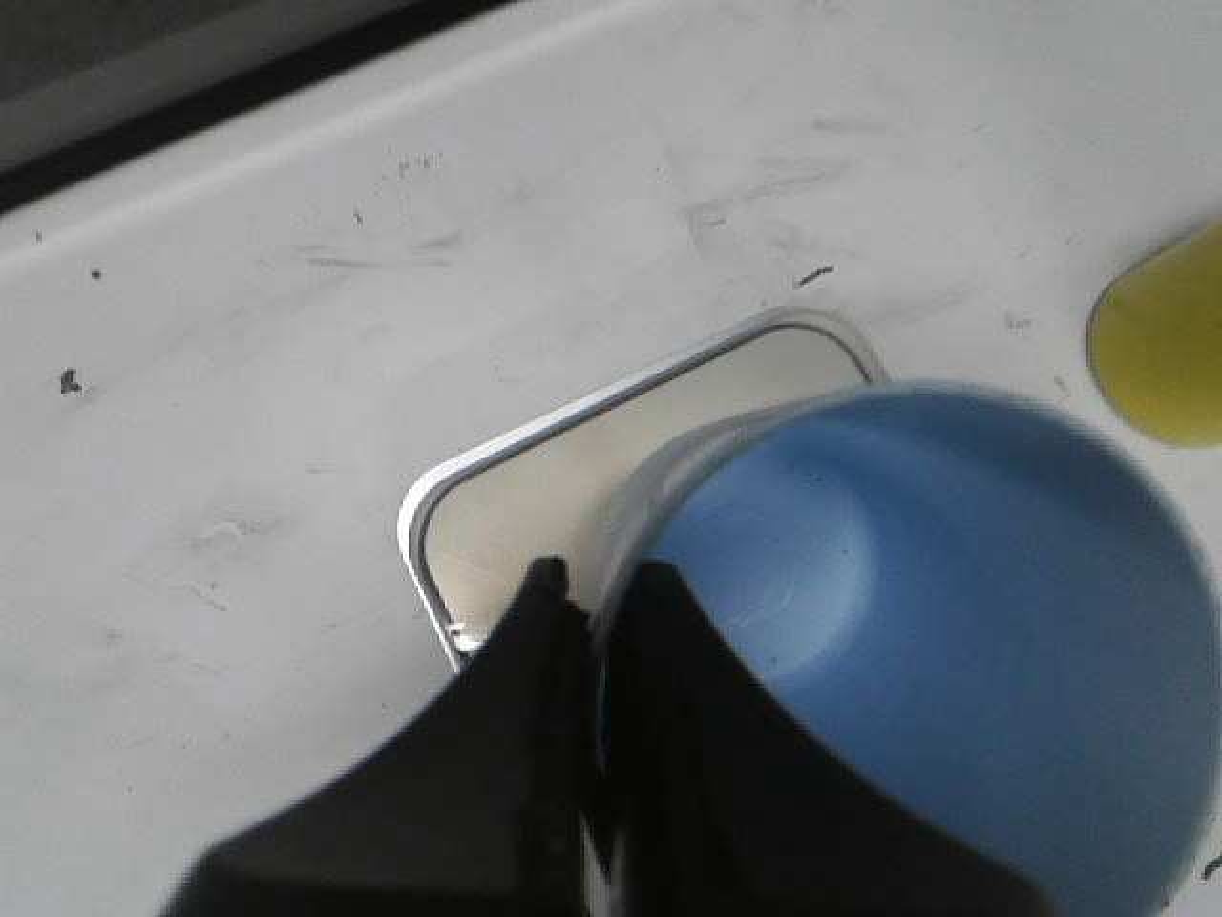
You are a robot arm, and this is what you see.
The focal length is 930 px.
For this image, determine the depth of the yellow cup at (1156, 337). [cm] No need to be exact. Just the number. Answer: 28
